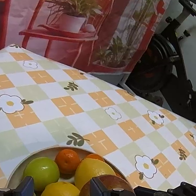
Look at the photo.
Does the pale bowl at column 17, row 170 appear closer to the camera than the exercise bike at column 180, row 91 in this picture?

yes

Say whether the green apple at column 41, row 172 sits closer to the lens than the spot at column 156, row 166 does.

yes

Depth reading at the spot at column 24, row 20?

The estimated depth of the spot at column 24, row 20 from the camera is 28.3 inches.

